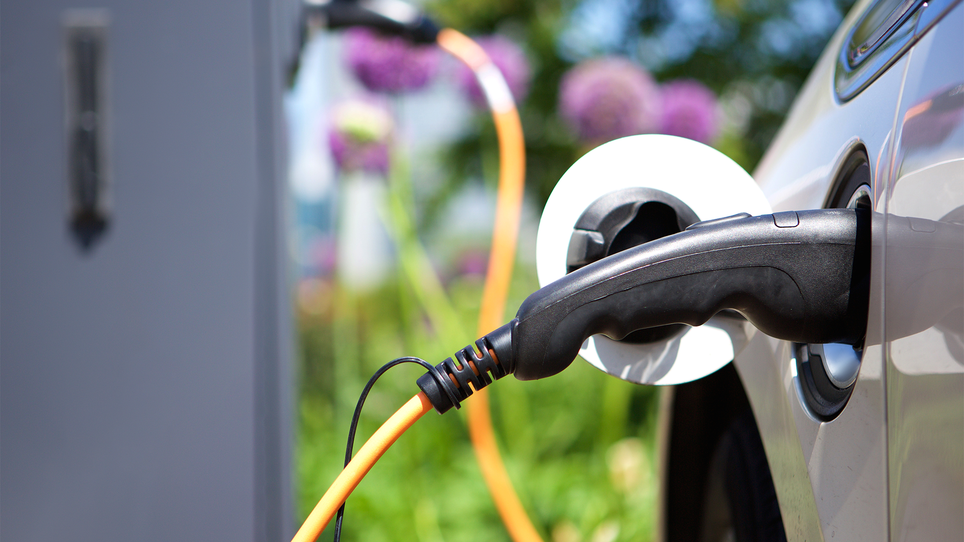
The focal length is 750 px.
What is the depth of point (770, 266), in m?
0.343
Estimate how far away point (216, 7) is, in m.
0.463
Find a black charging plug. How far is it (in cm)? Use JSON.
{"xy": [685, 290], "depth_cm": 34.7}
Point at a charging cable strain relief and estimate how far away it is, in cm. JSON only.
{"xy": [470, 369], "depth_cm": 37.0}
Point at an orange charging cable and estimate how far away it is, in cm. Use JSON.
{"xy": [361, 467], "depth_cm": 37.3}
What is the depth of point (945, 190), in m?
0.284
